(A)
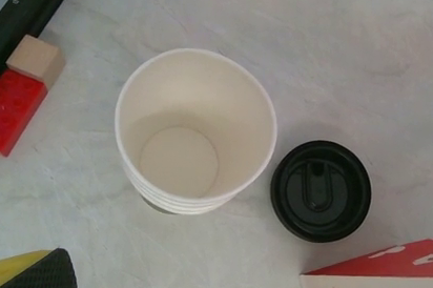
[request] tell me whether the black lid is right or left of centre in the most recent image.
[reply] right
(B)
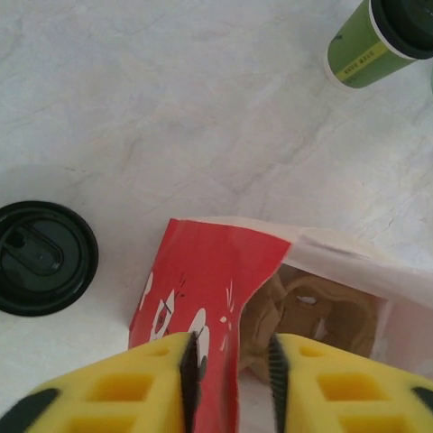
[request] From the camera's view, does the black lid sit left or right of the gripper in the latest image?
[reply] left
